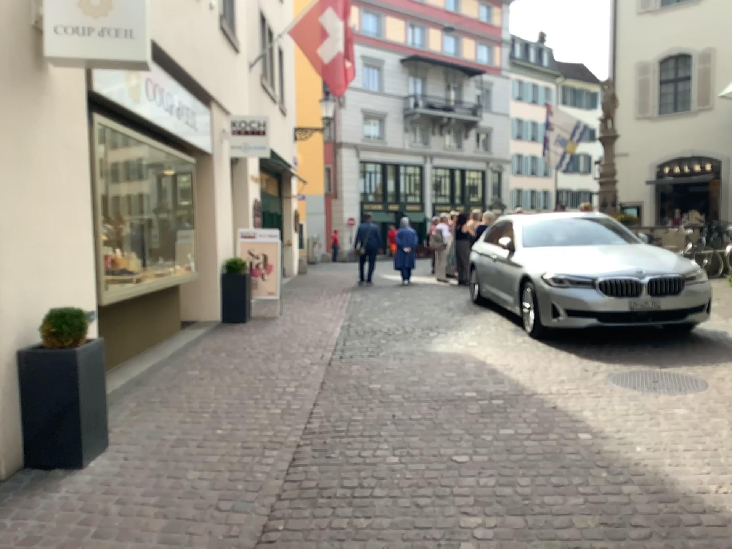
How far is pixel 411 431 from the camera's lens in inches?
154

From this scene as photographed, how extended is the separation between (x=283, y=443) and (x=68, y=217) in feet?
6.91

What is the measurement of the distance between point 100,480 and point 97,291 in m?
1.90

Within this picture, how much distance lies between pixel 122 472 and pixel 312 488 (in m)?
1.12

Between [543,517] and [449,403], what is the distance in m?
1.78

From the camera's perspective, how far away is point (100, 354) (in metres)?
3.76

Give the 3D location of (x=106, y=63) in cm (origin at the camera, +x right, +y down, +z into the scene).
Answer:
(-169, -141, 401)

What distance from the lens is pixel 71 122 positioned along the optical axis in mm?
4129

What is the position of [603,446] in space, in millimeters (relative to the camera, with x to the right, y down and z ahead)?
(1409, 992, 3498)

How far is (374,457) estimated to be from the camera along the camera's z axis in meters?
3.54

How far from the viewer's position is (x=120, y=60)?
3977 mm

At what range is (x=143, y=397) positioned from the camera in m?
4.86

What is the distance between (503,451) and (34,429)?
270 centimetres

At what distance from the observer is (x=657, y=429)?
3.70 metres

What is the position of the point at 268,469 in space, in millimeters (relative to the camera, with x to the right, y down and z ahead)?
(-522, 1112, 3459)

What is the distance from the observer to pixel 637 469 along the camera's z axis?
10.4 feet

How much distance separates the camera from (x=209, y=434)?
403 centimetres
